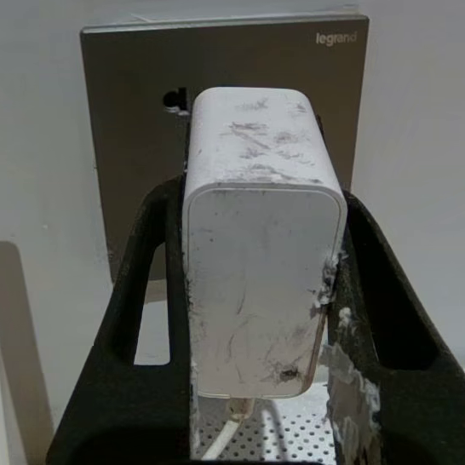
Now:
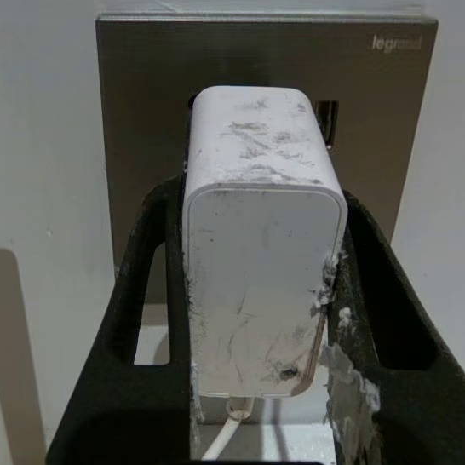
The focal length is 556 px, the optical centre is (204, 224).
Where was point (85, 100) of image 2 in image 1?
[73, 104]
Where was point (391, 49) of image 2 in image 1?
[332, 43]
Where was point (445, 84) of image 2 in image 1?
[382, 71]
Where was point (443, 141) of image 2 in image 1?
[385, 121]
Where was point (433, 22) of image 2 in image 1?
[364, 18]
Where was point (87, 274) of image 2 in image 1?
[83, 260]
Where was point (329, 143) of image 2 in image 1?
hidden
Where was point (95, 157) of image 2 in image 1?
[85, 154]
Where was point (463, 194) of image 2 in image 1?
[407, 166]
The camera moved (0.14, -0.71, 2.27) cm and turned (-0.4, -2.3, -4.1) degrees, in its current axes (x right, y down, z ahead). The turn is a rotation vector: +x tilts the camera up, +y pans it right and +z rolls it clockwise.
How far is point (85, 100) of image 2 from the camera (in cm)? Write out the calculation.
In image 1: (73, 104)
Lens distortion: small
Corrected for the turn = (73, 104) rotated by (0.4, 2.3, 4.1) degrees = (105, 93)
Disparity in x = 105 - 85 = 20 px
Pixels from centre = 105 - 204 = -99 px
Depth = (focal length · move right - pixels from centre · move ahead) / disparity = (556 · 0.14 - (-99) · 2.27) / 20 = (77.84 - (-224.73)) / 20 = 302.57 / 20 = 15.1 cm
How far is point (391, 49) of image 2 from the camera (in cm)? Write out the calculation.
In image 1: (332, 43)
Lens distortion: small
Corrected for the turn = (332, 43) rotated by (0.4, 2.3, 4.1) degrees = (369, 47)
Disparity in x = 369 - 391 = -22 px
Pixels from centre = 369 - 204 = 165 px
Depth = (focal length · move right - pixels from centre · move ahead) / disparity = (556 · 0.14 - 165 · 2.27) / (-22) = (77.84 - 374.55) / (-22) = -296.71 / (-22) = 13.5 cm
